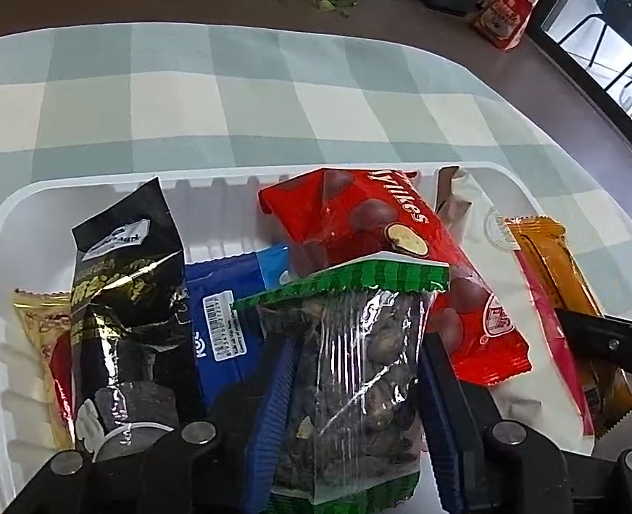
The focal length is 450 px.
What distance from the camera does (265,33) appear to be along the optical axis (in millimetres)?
311

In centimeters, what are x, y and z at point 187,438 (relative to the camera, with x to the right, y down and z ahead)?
(-2.4, 3.3, 7.5)

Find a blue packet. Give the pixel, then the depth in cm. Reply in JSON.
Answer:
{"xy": [221, 328], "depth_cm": 15.2}

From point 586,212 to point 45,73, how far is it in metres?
0.42

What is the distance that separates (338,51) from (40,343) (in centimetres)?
29.6

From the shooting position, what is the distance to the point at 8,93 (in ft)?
0.69

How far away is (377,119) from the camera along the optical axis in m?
0.30

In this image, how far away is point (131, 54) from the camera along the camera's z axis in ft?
0.83

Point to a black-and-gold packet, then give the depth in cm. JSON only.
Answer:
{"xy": [126, 291], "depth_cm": 12.5}

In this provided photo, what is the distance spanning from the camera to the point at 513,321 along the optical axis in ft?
0.58

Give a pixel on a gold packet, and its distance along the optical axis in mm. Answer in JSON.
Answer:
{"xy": [40, 335], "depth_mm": 131}

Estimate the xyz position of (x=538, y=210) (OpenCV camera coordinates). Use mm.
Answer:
(137, -28, 253)

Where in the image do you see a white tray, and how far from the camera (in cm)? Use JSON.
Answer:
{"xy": [3, 233], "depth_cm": 13.9}

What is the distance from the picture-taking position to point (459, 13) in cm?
190.8

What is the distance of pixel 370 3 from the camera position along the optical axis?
1638mm

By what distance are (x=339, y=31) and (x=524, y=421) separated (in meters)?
1.49

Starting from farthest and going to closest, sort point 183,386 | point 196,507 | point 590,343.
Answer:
point 590,343 → point 183,386 → point 196,507

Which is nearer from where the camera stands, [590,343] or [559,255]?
[590,343]

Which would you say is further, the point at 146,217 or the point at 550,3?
the point at 550,3

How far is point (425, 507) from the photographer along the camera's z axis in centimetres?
12.4

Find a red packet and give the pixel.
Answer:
(387,240)

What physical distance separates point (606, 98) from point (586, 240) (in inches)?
88.89
